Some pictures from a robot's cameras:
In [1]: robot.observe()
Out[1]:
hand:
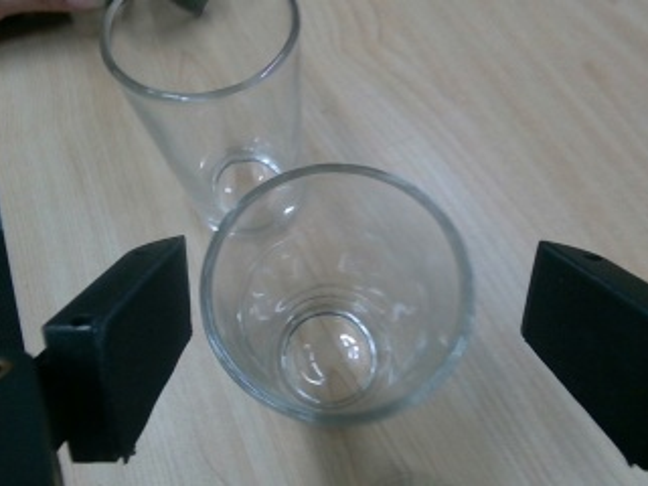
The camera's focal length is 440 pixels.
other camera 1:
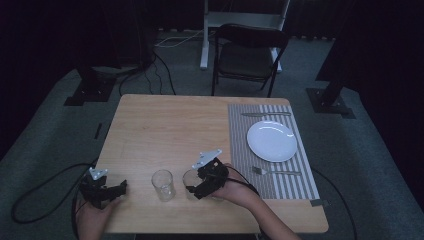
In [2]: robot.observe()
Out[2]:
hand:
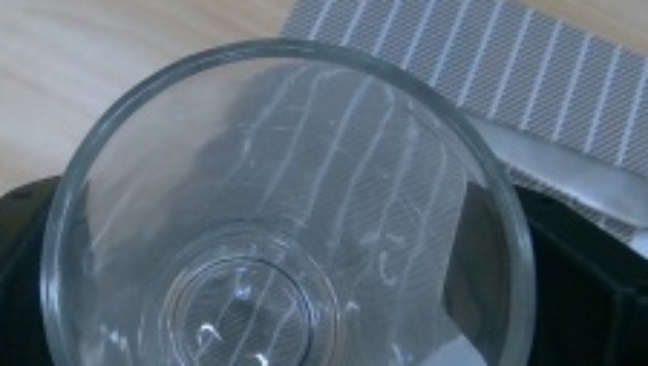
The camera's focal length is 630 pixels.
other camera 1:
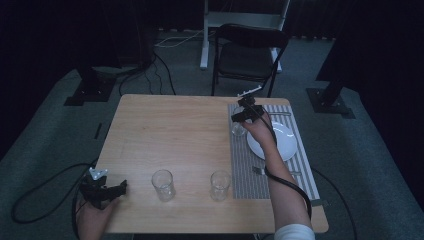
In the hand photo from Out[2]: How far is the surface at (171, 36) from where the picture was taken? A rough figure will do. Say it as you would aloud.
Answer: Ten inches
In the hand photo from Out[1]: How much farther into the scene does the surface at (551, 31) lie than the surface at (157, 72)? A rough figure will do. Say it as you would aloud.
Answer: Five inches
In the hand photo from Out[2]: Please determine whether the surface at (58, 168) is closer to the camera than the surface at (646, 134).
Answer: Yes
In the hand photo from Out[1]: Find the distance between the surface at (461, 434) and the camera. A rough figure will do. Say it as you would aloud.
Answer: Seven inches
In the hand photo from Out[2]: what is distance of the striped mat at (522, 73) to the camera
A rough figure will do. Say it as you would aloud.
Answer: Eleven inches
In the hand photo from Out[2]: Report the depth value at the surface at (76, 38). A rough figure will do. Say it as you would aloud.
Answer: Nine inches
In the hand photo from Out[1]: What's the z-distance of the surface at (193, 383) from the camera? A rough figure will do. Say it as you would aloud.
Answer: Eight inches
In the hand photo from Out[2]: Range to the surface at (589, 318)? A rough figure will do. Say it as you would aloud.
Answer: Three inches
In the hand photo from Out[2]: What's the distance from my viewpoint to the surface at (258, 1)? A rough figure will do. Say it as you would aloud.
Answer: Ten inches
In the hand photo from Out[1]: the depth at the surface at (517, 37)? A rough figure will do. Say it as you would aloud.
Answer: Eleven inches
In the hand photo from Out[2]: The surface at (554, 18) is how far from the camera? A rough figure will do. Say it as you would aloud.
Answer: Eleven inches
